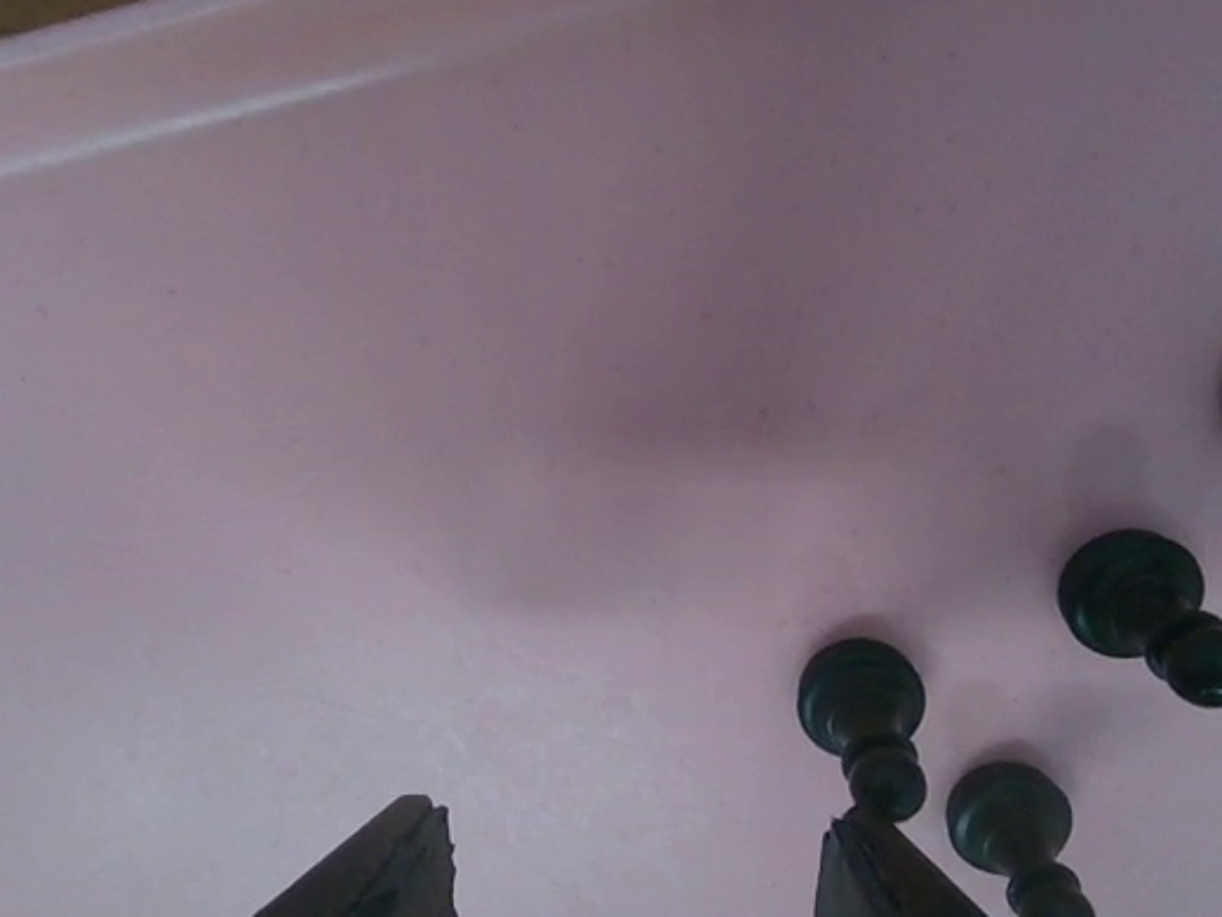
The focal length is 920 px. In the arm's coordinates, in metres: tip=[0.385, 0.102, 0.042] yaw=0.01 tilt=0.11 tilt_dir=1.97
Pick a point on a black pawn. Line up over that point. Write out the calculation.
Black pawn: pixel (1131, 588)
Going straight down, the gripper lands at: (654, 717)
Offset right in the picture ≈ 0.054 m
Offset up in the picture ≈ 0.022 m
Picture right, in the arm's axes = (cos(yaw), sin(yaw)) = (cos(0.01), sin(0.01)) = (1.000, 0.010)
Picture up, in the arm's axes = (-sin(yaw), cos(yaw)) = (-0.010, 1.000)
Move = offset right * picture right + offset up * picture up = 0.054 * (1.000, 0.010) + 0.022 * (-0.010, 1.000) = (0.054, 0.023) m
Goal = tip + move = (0.385, 0.102) + (0.054, 0.023) = (0.439, 0.125) m
Length of the move = sqrt(0.054^2 + 0.023^2) = 0.059 m
Lined up already (within 0.02 m)? 0.059 >= 0.02, so no
